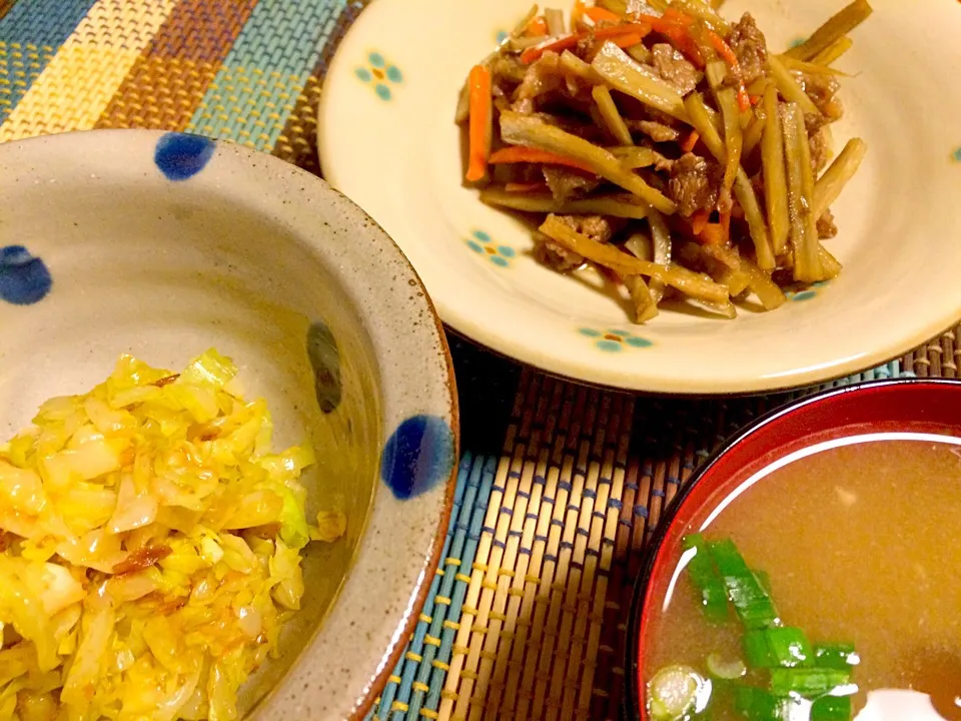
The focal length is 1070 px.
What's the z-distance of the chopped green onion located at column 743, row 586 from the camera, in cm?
23 centimeters
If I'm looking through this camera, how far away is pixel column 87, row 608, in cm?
21 centimeters
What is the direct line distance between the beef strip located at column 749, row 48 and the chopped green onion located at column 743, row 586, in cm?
16 centimeters
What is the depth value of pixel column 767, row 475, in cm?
24 centimeters
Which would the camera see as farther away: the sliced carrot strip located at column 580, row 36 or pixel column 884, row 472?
the sliced carrot strip located at column 580, row 36
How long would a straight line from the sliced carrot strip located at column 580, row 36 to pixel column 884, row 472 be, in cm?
16 centimeters
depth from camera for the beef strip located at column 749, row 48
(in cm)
31 centimeters
